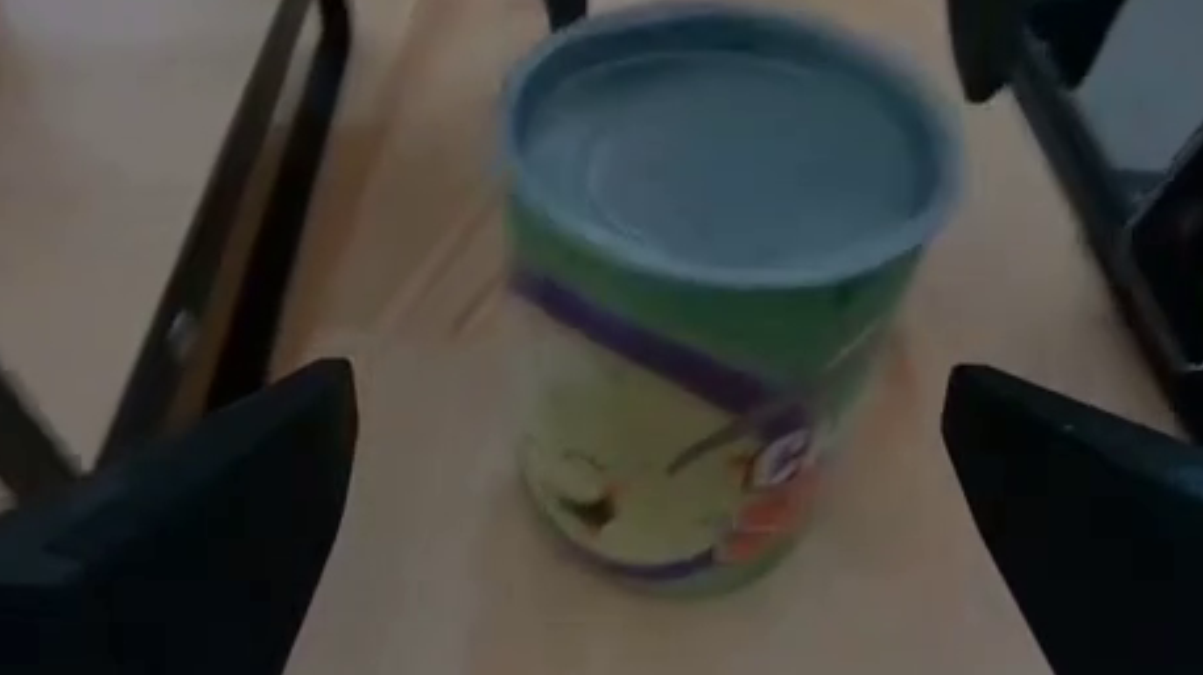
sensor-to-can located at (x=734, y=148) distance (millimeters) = 126
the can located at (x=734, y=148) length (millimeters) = 102
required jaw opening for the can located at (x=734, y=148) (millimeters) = 53
